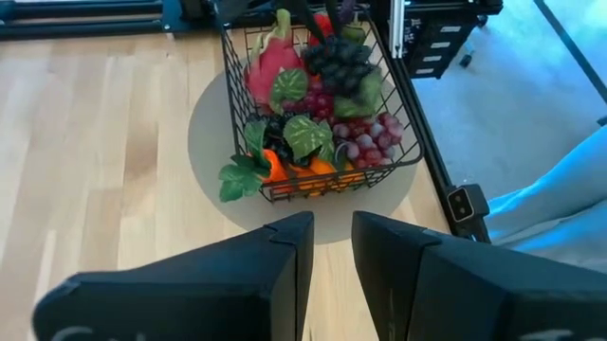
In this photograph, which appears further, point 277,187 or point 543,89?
point 543,89

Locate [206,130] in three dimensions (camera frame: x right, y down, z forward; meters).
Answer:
(-0.165, -0.072, 0.505)

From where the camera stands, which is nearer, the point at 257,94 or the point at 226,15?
the point at 226,15

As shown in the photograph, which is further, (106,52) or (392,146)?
(106,52)

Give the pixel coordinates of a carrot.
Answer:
(275,166)

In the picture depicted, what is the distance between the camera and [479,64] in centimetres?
157.8

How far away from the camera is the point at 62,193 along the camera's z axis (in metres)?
0.436

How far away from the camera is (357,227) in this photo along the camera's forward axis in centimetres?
9.3

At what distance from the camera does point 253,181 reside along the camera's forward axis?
300 mm

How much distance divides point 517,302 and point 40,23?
795 millimetres

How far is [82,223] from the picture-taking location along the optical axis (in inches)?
16.55

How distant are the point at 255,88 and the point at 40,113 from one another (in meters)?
0.355

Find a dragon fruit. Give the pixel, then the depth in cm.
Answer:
(270, 65), 45.3 cm

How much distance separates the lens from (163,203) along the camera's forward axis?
1.457ft

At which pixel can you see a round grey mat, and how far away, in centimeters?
(205, 142), 49.4 centimeters

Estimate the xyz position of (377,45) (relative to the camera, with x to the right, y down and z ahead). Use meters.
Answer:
(0.147, -0.264, 0.629)

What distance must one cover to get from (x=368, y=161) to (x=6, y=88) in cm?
60.4

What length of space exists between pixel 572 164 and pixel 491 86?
2.910 ft

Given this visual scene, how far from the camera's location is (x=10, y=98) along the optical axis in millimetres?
499

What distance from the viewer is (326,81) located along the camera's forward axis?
412 mm
